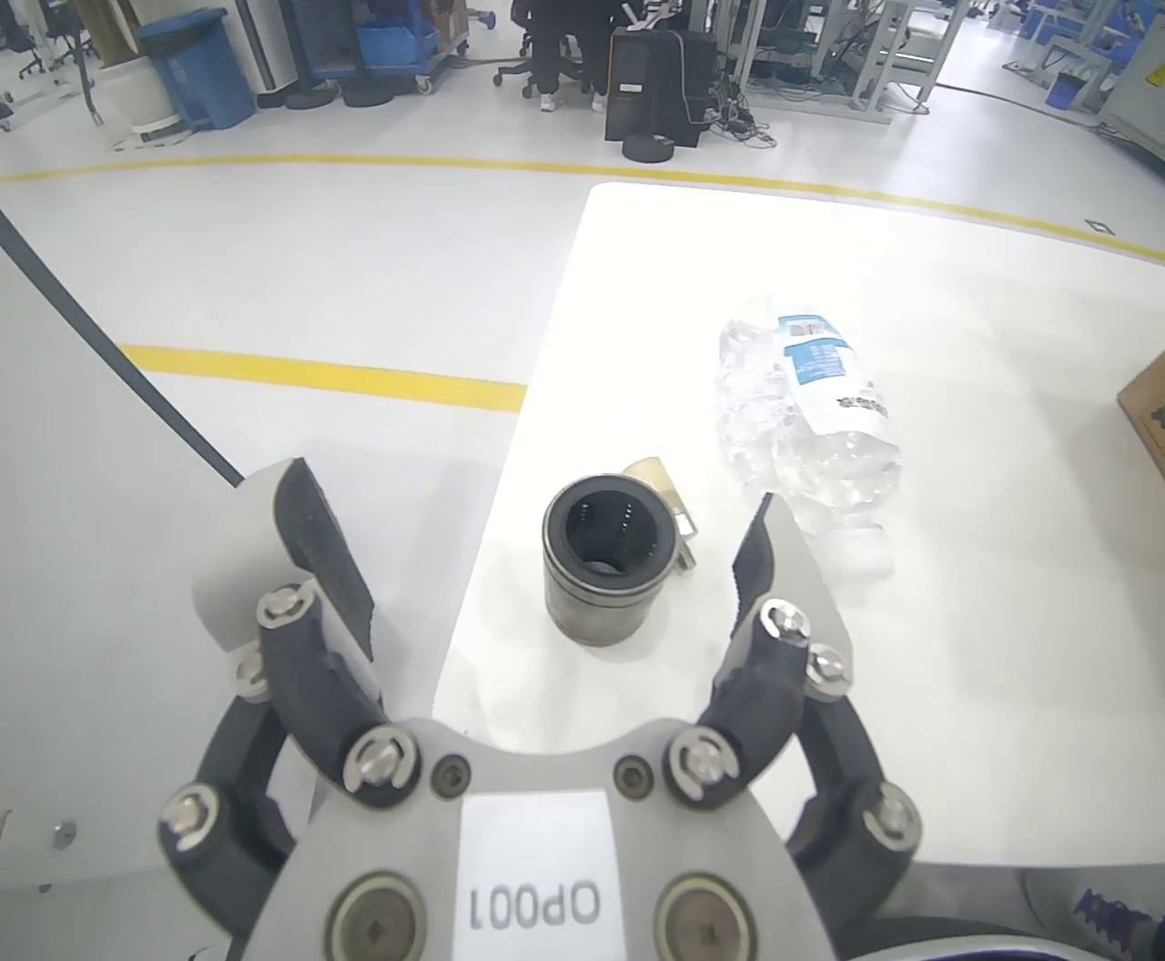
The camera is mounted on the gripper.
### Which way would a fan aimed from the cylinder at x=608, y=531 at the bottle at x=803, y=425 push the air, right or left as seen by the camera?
right

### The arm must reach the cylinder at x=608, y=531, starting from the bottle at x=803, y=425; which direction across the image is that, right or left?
left

